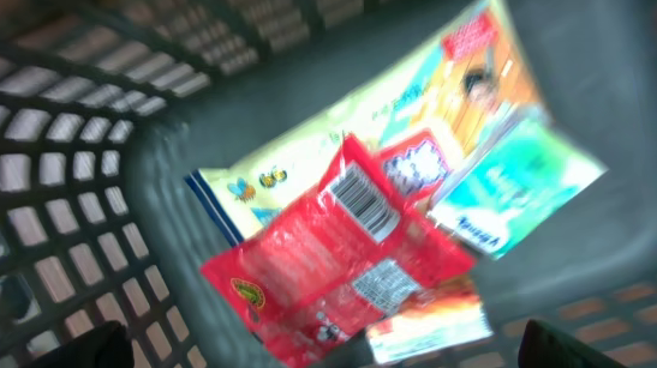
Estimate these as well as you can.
Question: Depth to the teal pack near <532, 173>, please. Answer in centimetres. Leave out the unit.
Answer: 20.5

Question: If the jaws kept going straight ahead, would they pass within 2.6 cm of the red bag near <351, 251>? Answer yes or no.
Answer: No

Question: How far forward must the end effector still travel before its fingertips draw level with the red bag near <351, 251>, in centimetres? Leave out the unit.
Answer: 12.4

Question: Tell me which way, left or right, the TCP should go for the teal pack near <532, 173>.
Answer: right

